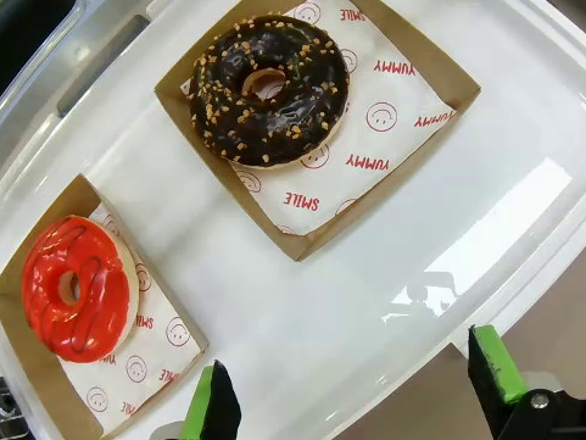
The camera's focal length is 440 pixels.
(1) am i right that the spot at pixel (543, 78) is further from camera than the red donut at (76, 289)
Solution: No.
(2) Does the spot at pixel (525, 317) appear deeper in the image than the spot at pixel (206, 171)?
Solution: No.
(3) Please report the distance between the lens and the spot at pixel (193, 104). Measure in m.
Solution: 0.244
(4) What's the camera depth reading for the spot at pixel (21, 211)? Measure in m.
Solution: 0.298
